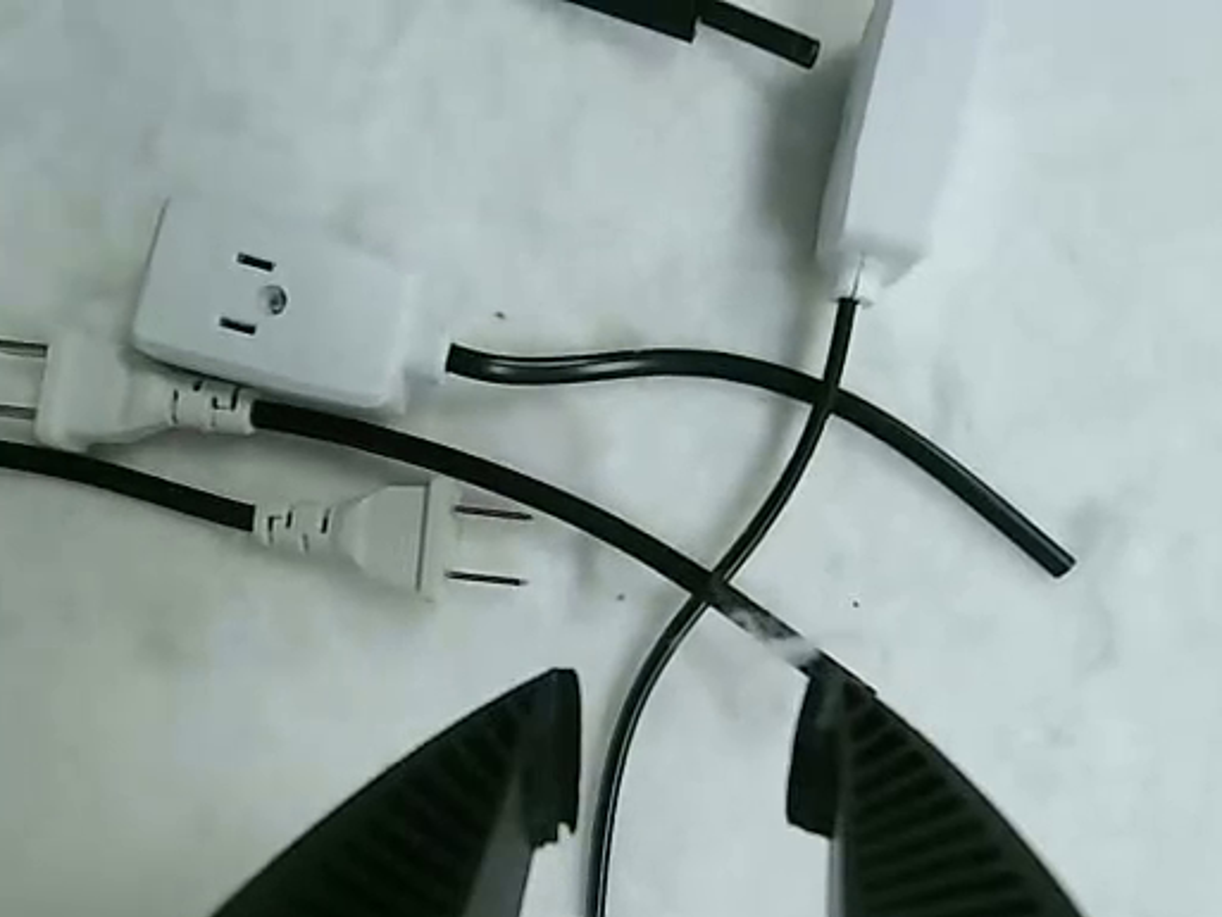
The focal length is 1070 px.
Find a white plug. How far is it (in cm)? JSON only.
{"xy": [398, 534], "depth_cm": 19.9}
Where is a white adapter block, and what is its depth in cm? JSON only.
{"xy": [260, 303], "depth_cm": 19.2}
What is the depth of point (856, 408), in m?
0.208
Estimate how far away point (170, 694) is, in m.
0.210
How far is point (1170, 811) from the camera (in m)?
0.210
